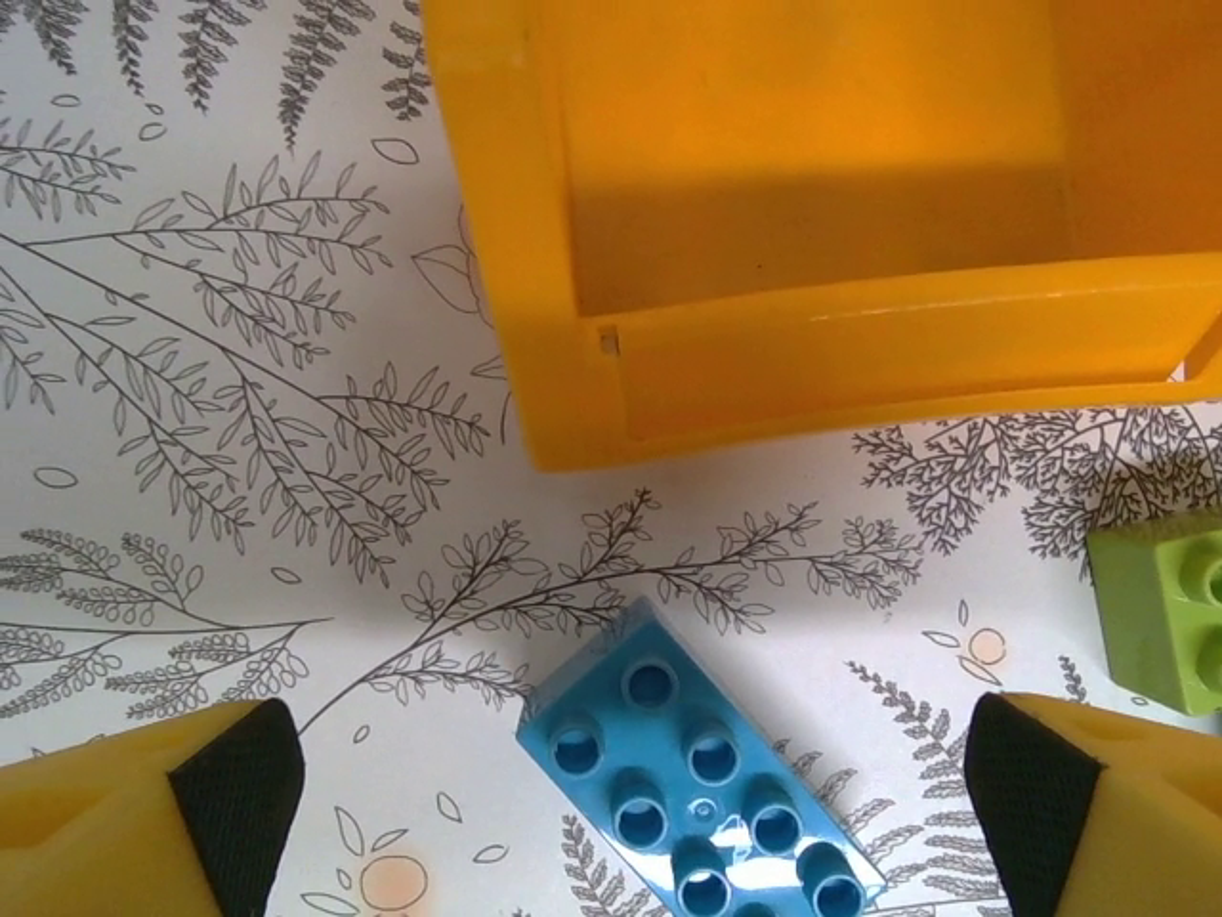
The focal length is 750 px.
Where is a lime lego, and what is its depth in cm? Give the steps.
Position in the image: (1167, 612)
Opposite edges: (1154, 520), (1154, 700)
Span in pixels = 700 - 520 = 180 px
True span ≈ 3.4 cm
Distance from the camera = focal length · true span / span in pixels = 750 · 3.4 / 180 = 14.2 cm
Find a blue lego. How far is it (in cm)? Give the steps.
Position in the image: (695, 784)
Opposite edges: (629, 863), (768, 741)
Span in pixels = √((768 - 629)² + (863 - 741)²) = 185 px
True span ≈ 3.3 cm
Distance from the camera = focal length · true span / span in pixels = 750 · 3.3 / 185 = 13.4 cm
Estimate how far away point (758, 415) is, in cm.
11.1
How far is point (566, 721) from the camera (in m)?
0.123
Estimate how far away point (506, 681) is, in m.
0.144
